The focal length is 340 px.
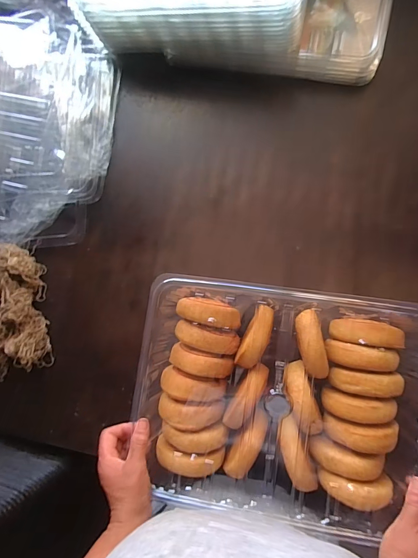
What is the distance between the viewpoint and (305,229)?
57.9cm

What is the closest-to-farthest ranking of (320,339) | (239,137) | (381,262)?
(320,339) → (381,262) → (239,137)

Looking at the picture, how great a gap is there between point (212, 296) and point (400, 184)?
1.273 feet

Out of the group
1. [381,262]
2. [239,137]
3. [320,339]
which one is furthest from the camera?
[239,137]

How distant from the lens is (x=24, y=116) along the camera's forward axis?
0.67 meters

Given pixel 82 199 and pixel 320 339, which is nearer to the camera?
pixel 320 339

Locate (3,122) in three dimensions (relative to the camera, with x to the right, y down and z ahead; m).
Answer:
(-0.401, -0.307, 0.668)

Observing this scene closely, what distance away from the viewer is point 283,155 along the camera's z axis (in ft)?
1.96

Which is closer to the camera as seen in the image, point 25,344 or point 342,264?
point 342,264

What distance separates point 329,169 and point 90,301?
497 mm

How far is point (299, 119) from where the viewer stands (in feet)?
1.96

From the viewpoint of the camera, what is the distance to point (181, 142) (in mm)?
632

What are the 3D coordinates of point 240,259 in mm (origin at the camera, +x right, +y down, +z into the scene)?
(58, -37, 609)

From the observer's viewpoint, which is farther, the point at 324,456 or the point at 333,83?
the point at 333,83

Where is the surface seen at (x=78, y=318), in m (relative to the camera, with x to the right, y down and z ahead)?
(-0.244, 0.073, 0.649)

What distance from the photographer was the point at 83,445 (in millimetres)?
615

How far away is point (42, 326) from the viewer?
2.115 ft

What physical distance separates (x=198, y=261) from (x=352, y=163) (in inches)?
12.87

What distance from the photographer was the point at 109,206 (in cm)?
64.6

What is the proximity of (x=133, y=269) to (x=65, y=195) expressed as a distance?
0.20 metres

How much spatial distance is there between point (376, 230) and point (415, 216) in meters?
0.07

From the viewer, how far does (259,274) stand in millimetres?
599

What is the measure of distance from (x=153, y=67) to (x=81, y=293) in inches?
18.35
